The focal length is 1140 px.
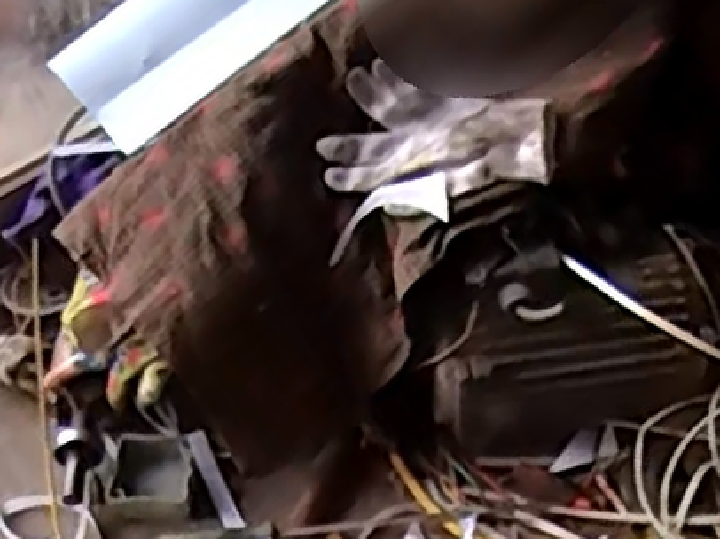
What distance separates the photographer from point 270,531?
98.4 cm

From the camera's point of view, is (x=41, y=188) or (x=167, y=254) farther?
(x=41, y=188)

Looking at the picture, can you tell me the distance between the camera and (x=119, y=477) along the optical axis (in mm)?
1039

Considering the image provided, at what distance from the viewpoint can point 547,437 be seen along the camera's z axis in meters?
1.019

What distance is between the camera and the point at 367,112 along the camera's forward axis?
97.7 centimetres

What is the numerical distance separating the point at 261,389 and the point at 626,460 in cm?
33.0

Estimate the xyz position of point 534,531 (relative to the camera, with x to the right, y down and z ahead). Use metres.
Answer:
(0.150, 0.225, 0.976)

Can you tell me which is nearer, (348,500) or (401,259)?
(401,259)

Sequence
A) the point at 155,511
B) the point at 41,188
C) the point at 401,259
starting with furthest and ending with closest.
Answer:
1. the point at 41,188
2. the point at 155,511
3. the point at 401,259

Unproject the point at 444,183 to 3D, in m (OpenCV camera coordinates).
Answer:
(0.069, -0.070, 0.929)

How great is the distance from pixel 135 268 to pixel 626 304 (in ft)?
1.338

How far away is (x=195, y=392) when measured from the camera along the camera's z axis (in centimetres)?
93.4

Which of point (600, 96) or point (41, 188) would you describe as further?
point (41, 188)

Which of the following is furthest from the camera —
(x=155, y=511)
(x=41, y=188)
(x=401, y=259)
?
(x=41, y=188)

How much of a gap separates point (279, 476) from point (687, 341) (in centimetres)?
38.7

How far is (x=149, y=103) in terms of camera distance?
3.366ft

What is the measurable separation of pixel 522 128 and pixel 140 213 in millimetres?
323

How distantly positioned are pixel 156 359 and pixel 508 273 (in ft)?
0.967

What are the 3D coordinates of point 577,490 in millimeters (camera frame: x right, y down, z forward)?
(192, 195, 1000)

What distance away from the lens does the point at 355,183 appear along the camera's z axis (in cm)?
96.9

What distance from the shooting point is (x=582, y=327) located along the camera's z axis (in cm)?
95.2

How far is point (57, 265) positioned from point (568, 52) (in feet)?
1.847

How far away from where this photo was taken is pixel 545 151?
0.928 metres
